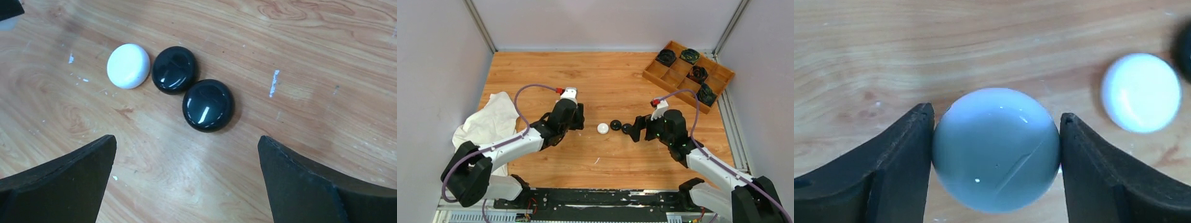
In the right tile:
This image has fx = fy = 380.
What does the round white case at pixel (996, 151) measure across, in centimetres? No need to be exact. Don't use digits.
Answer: Five centimetres
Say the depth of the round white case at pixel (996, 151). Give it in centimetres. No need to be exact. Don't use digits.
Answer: Thirteen centimetres
